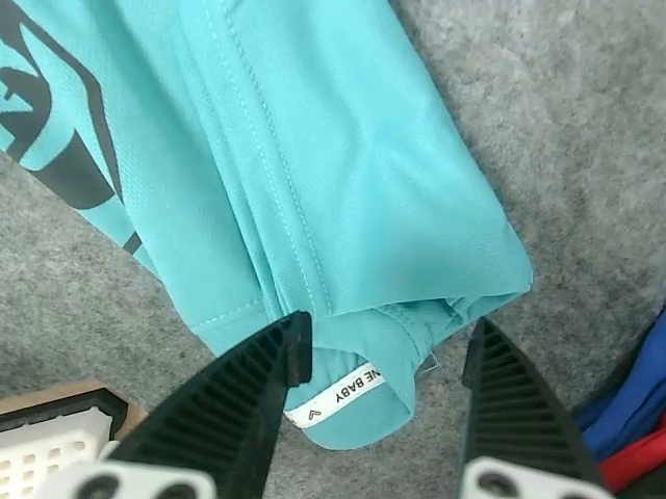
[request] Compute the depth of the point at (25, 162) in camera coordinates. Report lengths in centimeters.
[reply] approx. 16.3 cm
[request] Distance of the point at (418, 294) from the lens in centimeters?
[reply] approx. 17.1 cm
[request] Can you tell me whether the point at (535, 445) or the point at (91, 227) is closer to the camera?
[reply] the point at (535, 445)
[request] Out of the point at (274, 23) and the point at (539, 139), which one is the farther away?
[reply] the point at (539, 139)
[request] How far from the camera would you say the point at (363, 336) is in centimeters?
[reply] approx. 17.4 cm
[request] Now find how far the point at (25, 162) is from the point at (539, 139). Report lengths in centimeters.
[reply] approx. 18.5 cm
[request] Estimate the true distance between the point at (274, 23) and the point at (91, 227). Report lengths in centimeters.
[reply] approx. 10.1 cm
